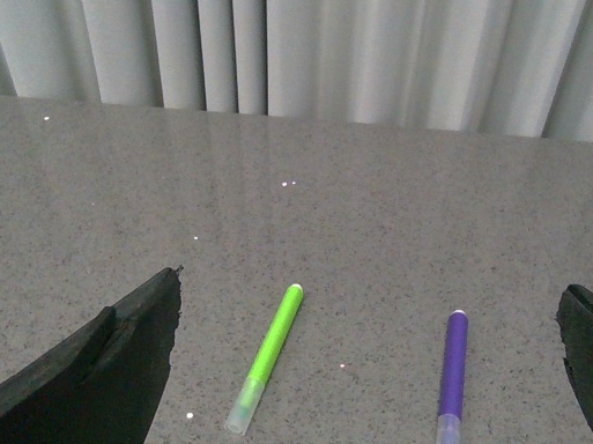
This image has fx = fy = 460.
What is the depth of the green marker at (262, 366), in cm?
36.6
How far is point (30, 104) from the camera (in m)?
0.743
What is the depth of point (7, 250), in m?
0.448
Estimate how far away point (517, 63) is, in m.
0.667
